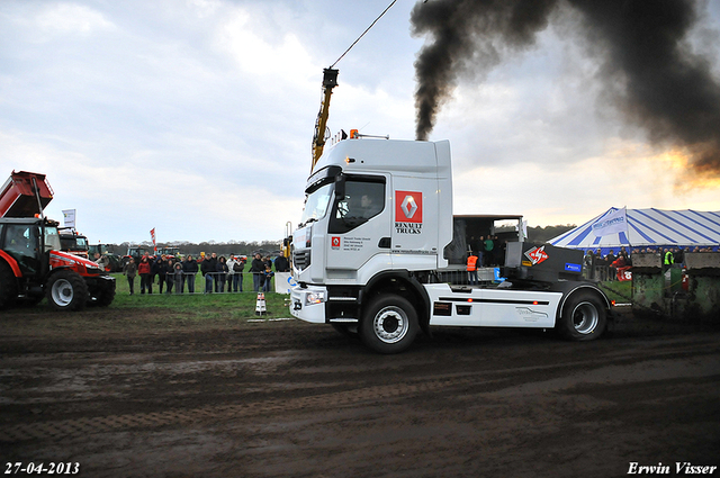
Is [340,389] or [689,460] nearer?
[689,460]

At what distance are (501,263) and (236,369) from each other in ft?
18.1

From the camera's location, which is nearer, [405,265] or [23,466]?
[23,466]

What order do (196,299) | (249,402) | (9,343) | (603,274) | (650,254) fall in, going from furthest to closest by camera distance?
(603,274) > (196,299) > (650,254) > (9,343) > (249,402)

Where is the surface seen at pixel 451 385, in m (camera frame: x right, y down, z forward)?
(1.16, 1.85, 5.79)

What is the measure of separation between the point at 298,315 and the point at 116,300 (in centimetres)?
1126

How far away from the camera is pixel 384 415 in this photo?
185 inches

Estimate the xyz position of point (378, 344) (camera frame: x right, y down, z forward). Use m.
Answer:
(0.30, 1.70, 7.37)

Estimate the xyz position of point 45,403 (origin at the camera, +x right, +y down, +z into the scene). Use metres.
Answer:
(-3.45, 1.80, 5.02)

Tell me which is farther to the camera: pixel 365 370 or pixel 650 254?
pixel 650 254

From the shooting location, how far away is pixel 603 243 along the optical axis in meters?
26.1

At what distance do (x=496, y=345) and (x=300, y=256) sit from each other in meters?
3.90

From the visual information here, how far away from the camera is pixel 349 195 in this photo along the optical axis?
741 cm

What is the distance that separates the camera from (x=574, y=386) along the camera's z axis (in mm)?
5703

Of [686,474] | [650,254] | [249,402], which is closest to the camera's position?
[686,474]

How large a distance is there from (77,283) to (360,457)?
1216 centimetres

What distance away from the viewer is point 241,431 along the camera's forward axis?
425 centimetres

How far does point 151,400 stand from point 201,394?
0.54m

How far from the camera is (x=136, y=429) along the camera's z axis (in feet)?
14.1

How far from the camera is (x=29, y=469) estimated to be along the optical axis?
11.4 feet

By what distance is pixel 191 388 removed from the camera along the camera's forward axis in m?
5.61

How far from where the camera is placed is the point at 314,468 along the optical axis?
138 inches

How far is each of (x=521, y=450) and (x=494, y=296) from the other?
13.7 ft
